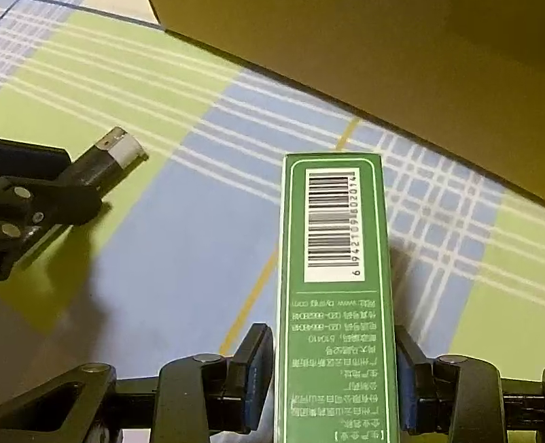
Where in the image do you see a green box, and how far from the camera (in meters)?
(333, 288), 0.116 m
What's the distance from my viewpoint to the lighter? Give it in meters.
0.229 m
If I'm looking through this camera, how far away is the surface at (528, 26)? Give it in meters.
0.130 m
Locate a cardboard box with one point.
(464, 15)
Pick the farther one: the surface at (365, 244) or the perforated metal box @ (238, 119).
Not in view
